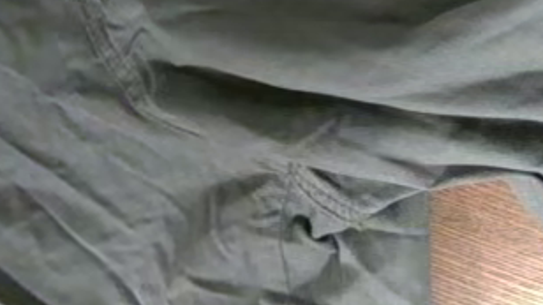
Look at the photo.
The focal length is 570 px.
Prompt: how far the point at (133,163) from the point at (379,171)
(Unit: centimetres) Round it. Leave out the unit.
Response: 12

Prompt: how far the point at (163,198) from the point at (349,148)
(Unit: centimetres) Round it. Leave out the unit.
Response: 10

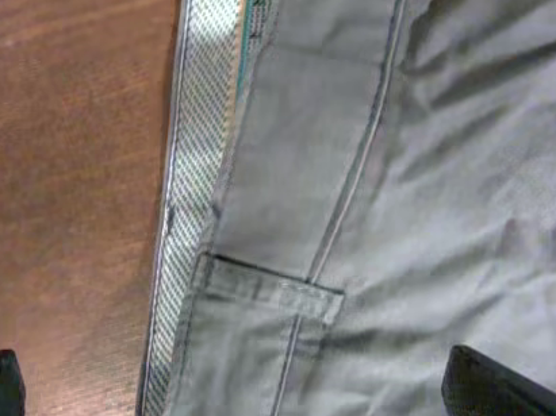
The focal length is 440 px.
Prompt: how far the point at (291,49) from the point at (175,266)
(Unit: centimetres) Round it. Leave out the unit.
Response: 8

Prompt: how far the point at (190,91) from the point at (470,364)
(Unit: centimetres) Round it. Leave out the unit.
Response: 11

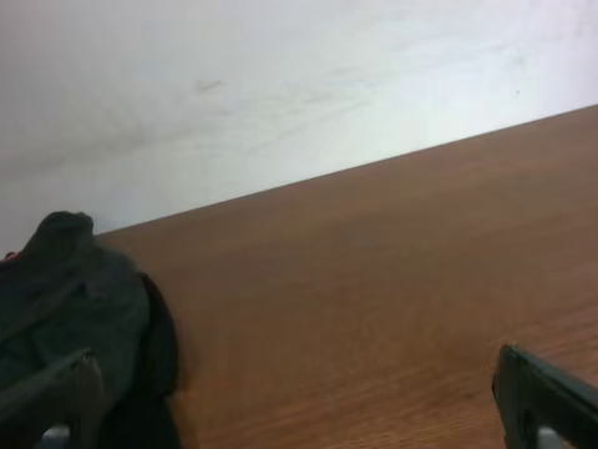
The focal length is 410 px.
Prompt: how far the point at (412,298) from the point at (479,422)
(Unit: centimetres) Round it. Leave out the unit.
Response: 12

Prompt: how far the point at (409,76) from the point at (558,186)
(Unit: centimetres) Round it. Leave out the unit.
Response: 25

